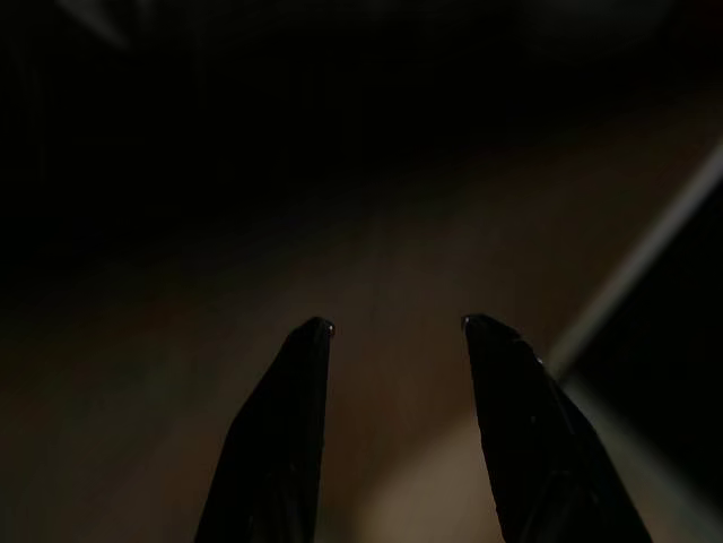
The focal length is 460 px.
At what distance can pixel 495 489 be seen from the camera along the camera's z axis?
7.8 cm

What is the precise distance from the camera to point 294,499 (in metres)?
0.067

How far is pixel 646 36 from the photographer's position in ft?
2.765

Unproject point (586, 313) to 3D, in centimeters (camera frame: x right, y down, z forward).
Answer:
(43.6, 8.2, 88.5)

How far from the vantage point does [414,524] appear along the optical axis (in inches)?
33.50

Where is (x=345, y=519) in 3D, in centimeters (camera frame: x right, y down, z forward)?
(-3.1, 42.8, 78.6)

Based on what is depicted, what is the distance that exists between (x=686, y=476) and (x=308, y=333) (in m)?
1.109

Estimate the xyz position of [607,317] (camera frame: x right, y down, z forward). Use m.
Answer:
(0.488, 0.091, 0.906)

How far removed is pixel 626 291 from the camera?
873 mm

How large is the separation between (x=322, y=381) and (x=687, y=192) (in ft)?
3.171

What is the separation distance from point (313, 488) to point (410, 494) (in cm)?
81.8

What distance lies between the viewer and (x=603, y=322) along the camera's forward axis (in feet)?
2.990

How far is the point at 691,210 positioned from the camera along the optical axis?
828 mm

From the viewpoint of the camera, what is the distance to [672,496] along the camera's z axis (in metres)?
0.908

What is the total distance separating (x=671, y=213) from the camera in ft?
2.701
